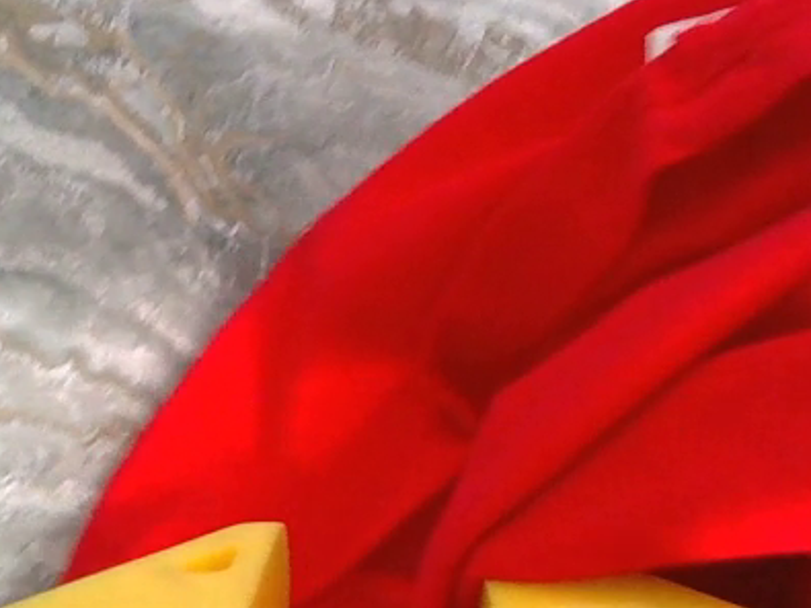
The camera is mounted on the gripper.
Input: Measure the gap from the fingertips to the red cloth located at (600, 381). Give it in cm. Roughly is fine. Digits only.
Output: 3
